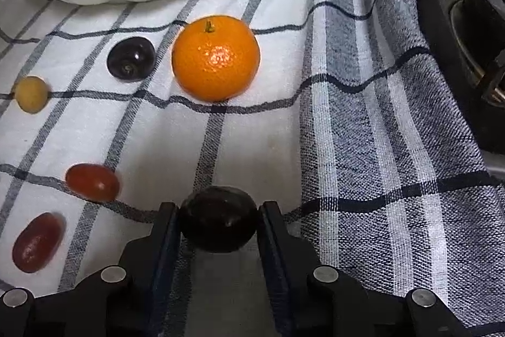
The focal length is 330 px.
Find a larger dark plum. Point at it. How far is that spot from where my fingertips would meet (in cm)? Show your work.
Where the fingertips would meet: at (221, 213), depth ≈ 12.9 cm
Larger dark plum: at (218, 219), depth ≈ 10.4 cm
Ahead = object depth - fingertip depth = 10.4 - 12.9 = -2.5 cm
Right of the fingertips ≈ -0.1 cm
Down from the fingertips ≈ -0.5 cm
Straight-line distance = √(ahead² + right² + down²) = √((-2.5)² + (-0.1)² + (-0.5)²) = 2.6 cm
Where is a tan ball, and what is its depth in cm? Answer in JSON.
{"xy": [31, 93], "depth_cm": 18.2}
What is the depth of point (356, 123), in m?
0.150
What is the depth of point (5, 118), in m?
0.192
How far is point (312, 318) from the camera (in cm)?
6.3
